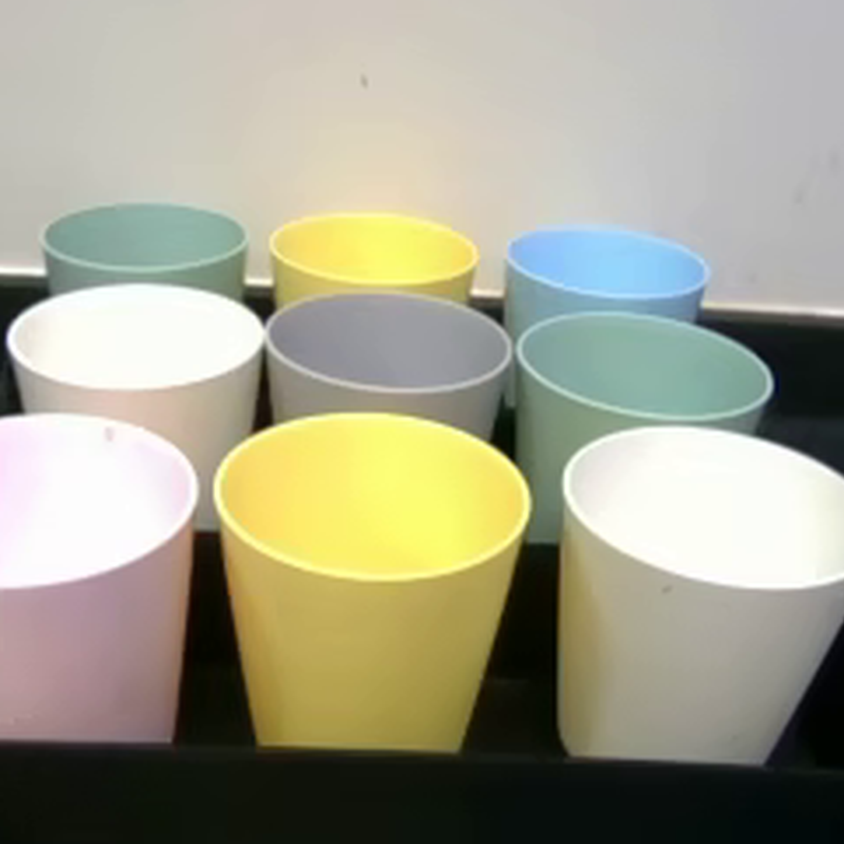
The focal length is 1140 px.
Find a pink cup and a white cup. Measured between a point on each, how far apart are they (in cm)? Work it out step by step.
Pink cup: pixel (26, 516), depth ≈ 29.5 cm
White cup: pixel (726, 537), depth ≈ 32.0 cm
Gap across the image ≈ 19.0 cm
Depth gap = 32.0 - 29.5 = 2.5 cm
Total distance = √(gap across the image² + depth gap²) = √(19.0² + 2.5²) = 19.2 cm
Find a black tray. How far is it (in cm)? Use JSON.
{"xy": [509, 803], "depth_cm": 28.1}
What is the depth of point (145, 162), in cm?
51.1
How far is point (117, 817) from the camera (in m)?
0.282
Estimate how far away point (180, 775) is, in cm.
27.2
